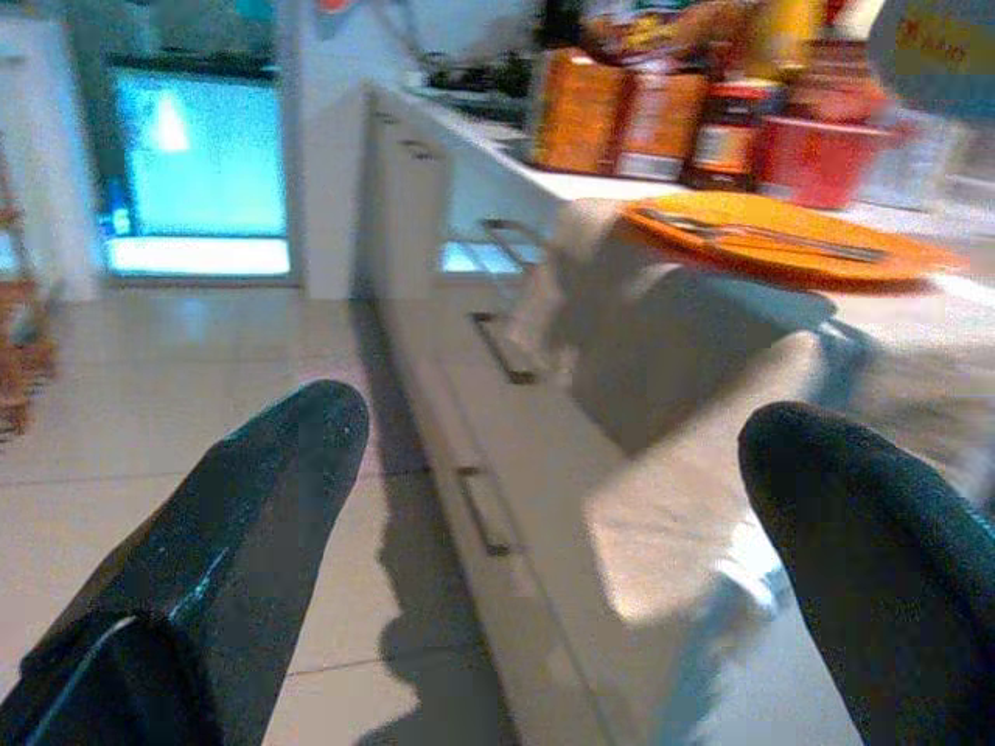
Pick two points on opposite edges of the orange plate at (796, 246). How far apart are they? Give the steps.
Actual size ~ 19.9 cm
Edges: (638, 202), (921, 282)
Apparent size = sqrt((921 - 638)**2 + (282 - 202)**2) = 294 px
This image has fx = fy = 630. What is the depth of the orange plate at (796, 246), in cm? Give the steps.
Distance = focal length * actual size / apparent size = 630 * 19.9 / 294 = 42.6 cm
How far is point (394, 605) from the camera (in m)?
1.006
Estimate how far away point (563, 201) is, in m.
0.564
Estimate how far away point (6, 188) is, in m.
1.229
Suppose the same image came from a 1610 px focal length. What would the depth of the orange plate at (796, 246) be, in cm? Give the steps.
Distance = focal length * actual size / apparent size = 1610 * 19.9 / 294 = 109.0 cm
